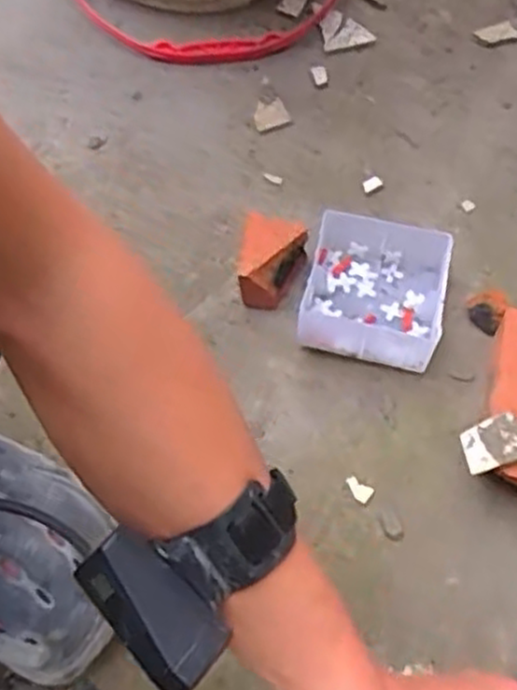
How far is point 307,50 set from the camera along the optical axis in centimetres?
77.1

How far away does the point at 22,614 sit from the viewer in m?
0.48

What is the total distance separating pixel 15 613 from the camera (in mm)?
476

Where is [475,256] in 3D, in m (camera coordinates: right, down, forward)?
(0.188, -0.076, 0.634)

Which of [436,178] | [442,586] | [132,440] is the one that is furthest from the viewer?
[436,178]

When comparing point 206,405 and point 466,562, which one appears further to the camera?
point 466,562

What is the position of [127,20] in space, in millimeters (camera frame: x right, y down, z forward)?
(-146, -362, 820)

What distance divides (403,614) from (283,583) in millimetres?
196

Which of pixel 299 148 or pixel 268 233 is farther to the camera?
pixel 299 148

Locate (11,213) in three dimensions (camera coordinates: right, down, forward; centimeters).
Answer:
(-9.8, -5.2, 29.8)

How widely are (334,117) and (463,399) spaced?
0.32 meters

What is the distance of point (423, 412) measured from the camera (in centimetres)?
57.6

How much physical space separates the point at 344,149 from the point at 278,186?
75 mm

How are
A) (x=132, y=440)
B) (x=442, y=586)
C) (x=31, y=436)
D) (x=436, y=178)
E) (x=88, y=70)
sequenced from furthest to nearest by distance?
(x=88, y=70), (x=436, y=178), (x=31, y=436), (x=442, y=586), (x=132, y=440)

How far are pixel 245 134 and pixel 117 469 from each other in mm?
459

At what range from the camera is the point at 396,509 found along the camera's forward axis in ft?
1.78

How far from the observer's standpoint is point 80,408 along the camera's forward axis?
34.1 cm

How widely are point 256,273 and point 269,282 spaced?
0.053ft

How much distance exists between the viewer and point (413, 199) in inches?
26.56

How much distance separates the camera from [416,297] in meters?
0.61

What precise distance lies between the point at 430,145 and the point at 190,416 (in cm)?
47.1

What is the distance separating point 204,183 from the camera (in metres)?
0.70

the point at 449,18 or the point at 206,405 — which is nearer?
the point at 206,405
